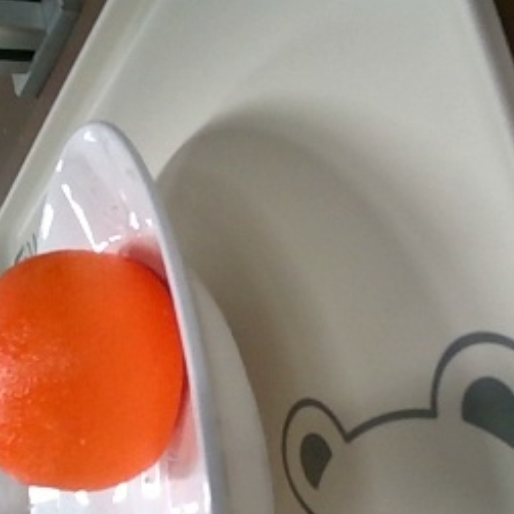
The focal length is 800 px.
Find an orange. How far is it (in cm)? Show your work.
Pixel: (78, 367)
Opposite edges: (78, 250), (78, 488)
Size in the image = 488 - 250 = 238 px
True size ≈ 6.6 cm
Depth = focal length × true size / size in the image = 800 × 6.6 / 238 = 22.2 cm
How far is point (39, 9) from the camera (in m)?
0.345
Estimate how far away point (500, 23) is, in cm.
15.7
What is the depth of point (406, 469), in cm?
19.5
